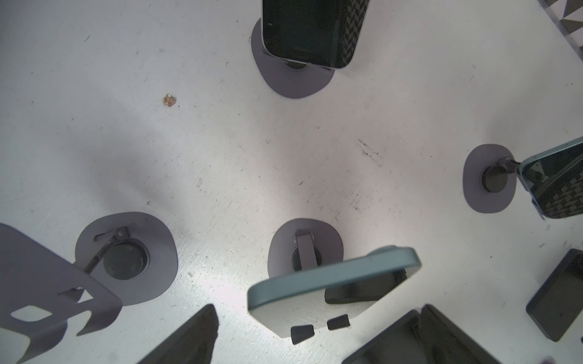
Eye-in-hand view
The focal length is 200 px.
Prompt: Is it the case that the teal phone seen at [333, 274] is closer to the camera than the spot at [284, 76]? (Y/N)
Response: Y

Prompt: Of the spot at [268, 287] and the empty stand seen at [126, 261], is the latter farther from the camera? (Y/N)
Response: Y

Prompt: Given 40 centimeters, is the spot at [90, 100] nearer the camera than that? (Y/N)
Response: Y

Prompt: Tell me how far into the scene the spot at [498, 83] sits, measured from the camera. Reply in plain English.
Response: 25.8 centimeters, roughly.

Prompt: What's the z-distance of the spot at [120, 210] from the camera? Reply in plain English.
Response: It's 19.0 centimeters away.

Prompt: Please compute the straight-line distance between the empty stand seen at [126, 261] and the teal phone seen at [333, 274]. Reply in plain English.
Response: It comes to 21.6 centimeters.

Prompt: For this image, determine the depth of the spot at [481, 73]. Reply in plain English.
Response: The camera is 25.2 centimeters from the spot at [481, 73].

